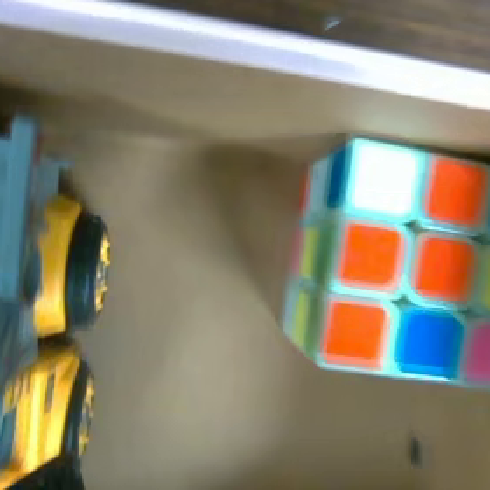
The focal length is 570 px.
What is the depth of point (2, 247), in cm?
11.6
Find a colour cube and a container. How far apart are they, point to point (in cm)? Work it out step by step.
Colour cube: at (426, 230), depth ≈ 14.1 cm
Container: at (188, 104), depth ≈ 12.7 cm
Gap in the image plane ≈ 6.3 cm
Depth gap = 14.1 - 12.7 = 1.4 cm
Straight-line distance = sqrt(gap in the image plane^2 + depth gap^2) = sqrt(6.3^2 + 1.4^2) = 6.5 cm
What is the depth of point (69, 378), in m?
0.146
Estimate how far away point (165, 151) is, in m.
0.182
